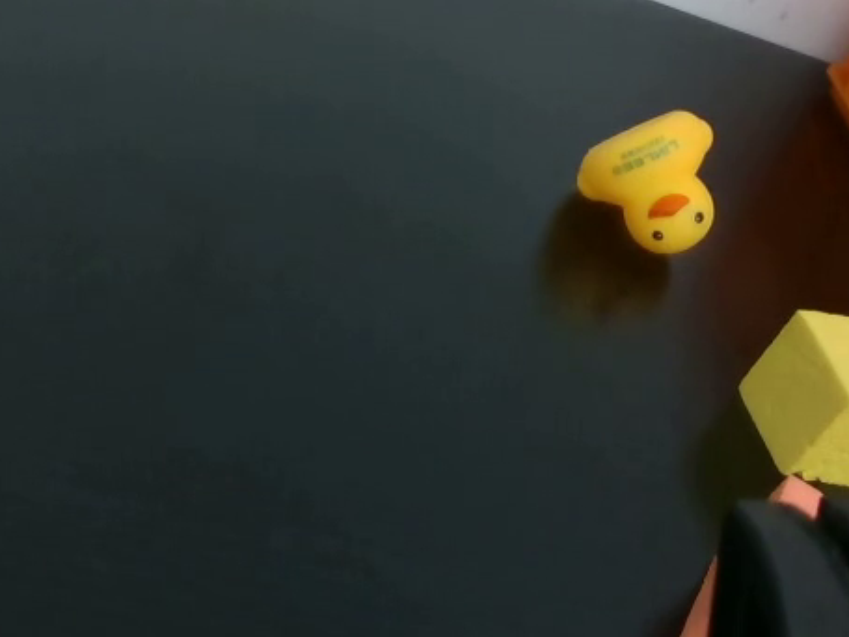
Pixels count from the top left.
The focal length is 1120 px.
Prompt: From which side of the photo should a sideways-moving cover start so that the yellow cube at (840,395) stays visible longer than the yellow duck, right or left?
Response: Left.

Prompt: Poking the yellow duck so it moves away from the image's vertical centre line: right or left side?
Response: Left.

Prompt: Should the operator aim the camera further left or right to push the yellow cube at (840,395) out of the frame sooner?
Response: Left.

